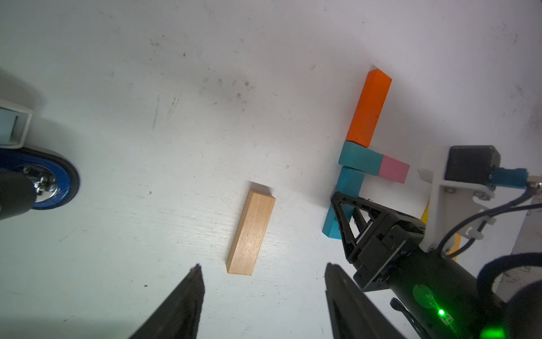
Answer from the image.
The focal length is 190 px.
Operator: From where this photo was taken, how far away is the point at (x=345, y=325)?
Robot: 0.078 m, roughly.
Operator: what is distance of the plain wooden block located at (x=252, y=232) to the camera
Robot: It's 0.209 m away.
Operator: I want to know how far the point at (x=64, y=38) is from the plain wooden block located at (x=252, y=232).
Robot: Best guess: 0.220 m.
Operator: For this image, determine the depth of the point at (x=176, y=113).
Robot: The camera is 0.177 m from the point at (x=176, y=113).
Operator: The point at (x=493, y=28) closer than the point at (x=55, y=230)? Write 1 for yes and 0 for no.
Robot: 0
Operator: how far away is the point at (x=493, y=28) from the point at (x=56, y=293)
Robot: Best guess: 0.679 m.
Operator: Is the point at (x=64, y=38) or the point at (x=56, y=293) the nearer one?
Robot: I'd say the point at (x=64, y=38).
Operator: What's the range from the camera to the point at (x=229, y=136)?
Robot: Maybe 0.197 m.
